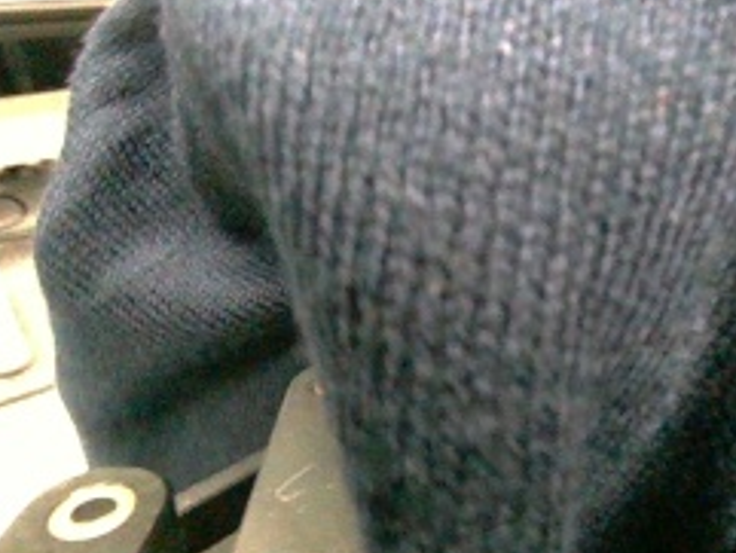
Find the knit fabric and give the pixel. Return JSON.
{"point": [563, 215]}
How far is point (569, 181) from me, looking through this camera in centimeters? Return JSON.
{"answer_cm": 5.1}
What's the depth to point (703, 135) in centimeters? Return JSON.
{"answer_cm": 5.2}
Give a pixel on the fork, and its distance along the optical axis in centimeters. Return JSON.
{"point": null, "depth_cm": null}
